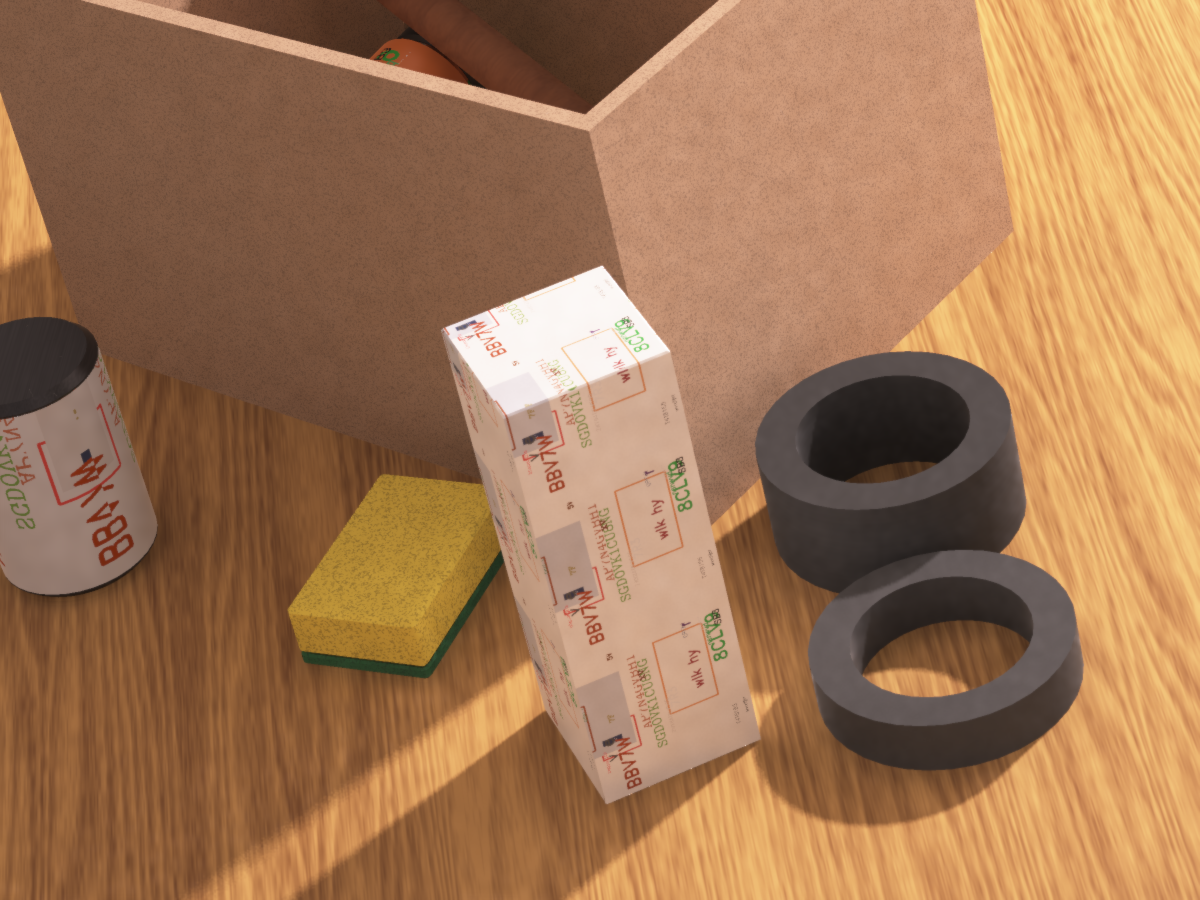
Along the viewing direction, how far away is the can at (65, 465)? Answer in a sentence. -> I'd say 1.80 metres.
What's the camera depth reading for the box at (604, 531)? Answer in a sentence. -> I'd say 1.58 metres.
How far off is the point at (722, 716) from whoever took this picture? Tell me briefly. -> 1.65 metres from the camera.
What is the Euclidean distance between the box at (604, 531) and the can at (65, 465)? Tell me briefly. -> Roughly 0.32 metres in a straight line.
